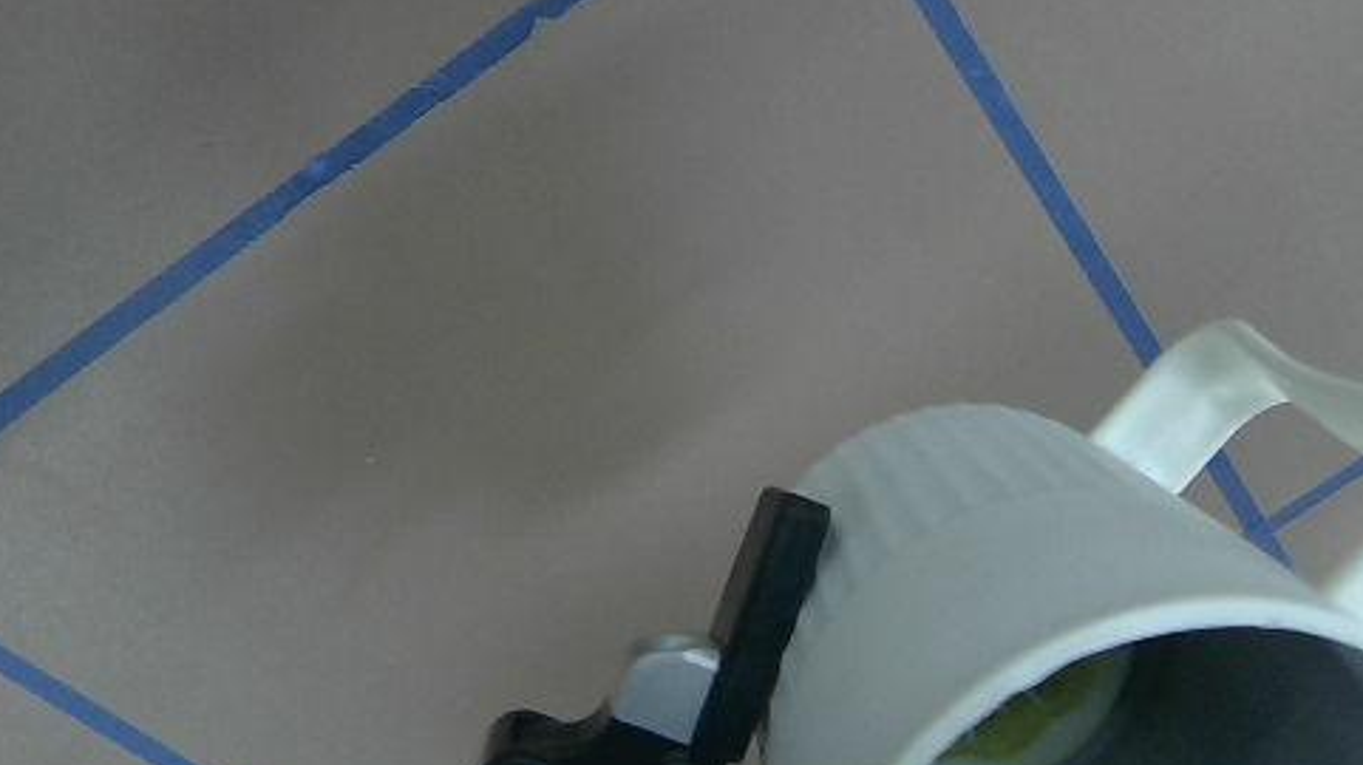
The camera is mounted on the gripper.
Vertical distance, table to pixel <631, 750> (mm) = 242
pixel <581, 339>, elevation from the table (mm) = 0
